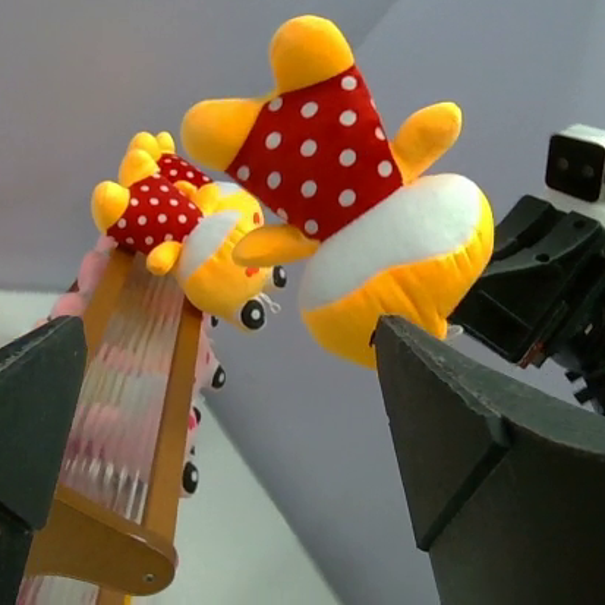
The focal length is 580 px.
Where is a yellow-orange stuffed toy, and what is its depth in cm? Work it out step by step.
Pixel: (396, 239)
Endpoints: (261, 98), (461, 298)
Span in pixels = √((461 − 261)² + (298 − 98)²) = 283 px
Actual span ≈ 14.0 cm
Depth = focal length × actual span / span in pixels = 580 × 14.0 / 283 = 28.7 cm
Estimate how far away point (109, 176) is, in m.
0.82
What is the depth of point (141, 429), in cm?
40.6
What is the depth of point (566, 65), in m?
0.75
